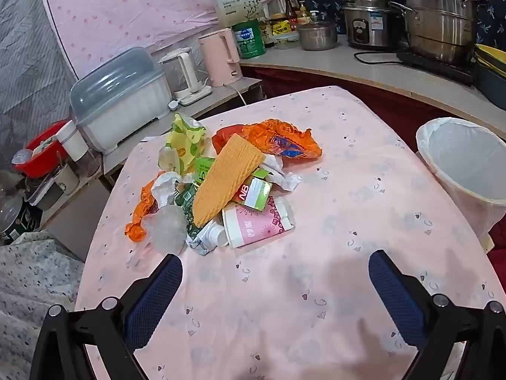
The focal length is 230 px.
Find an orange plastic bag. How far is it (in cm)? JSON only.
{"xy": [273, 136], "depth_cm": 36.7}
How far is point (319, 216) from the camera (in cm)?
31.5
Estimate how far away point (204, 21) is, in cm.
89.3
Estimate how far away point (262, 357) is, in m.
0.20
